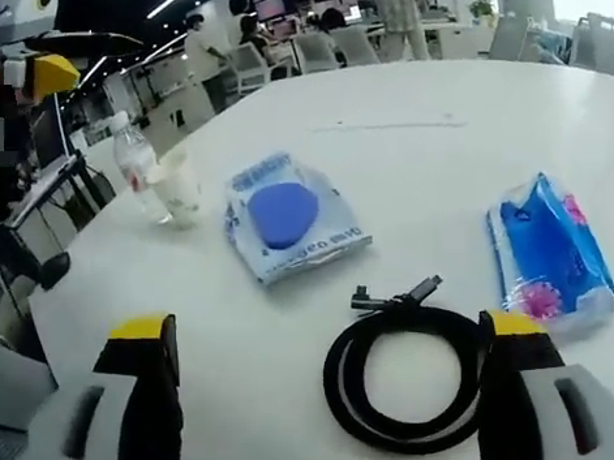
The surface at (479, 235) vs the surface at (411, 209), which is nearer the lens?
The surface at (479, 235)
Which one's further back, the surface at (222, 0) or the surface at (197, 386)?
The surface at (222, 0)
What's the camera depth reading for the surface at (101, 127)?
Around 172.9 in
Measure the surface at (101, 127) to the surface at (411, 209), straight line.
Around 255.3 in
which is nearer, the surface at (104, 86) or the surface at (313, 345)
The surface at (313, 345)
